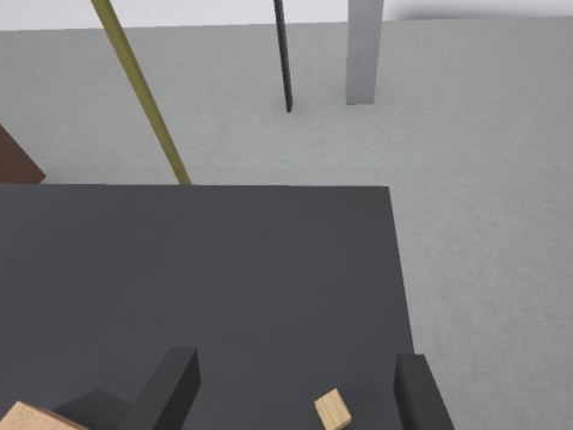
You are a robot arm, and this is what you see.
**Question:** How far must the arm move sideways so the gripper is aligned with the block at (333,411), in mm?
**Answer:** 24 mm right

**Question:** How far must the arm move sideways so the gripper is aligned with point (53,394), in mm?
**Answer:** 323 mm left

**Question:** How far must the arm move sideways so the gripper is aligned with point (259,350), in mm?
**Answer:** 72 mm left

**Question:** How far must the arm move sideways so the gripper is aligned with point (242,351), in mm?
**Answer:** 94 mm left

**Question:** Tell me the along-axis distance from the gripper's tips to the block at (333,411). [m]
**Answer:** 0.139 m

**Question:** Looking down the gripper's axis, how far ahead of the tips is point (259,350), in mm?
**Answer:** 219 mm

